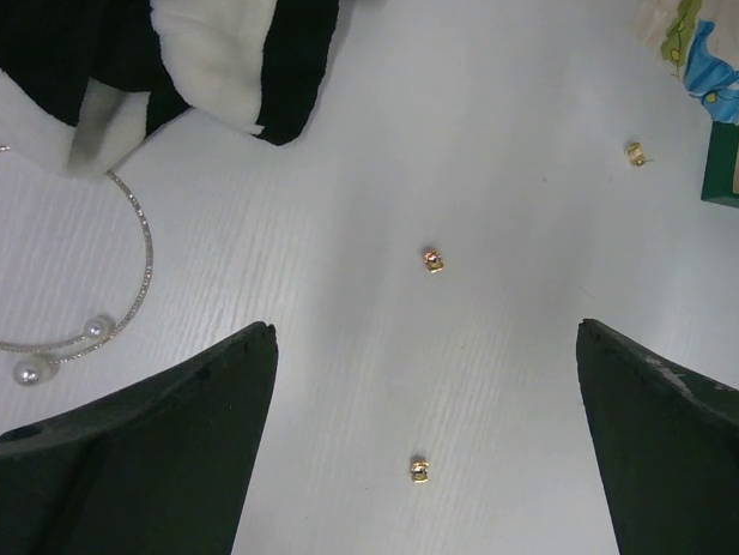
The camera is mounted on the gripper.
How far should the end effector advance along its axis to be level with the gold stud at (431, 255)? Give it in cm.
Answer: About 11.4 cm
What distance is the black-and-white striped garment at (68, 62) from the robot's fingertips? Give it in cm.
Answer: About 19.8 cm
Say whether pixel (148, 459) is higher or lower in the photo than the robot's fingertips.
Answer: Lower
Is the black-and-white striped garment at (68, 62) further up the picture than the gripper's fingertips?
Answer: Yes
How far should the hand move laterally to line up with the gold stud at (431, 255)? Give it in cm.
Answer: 0.3 cm right
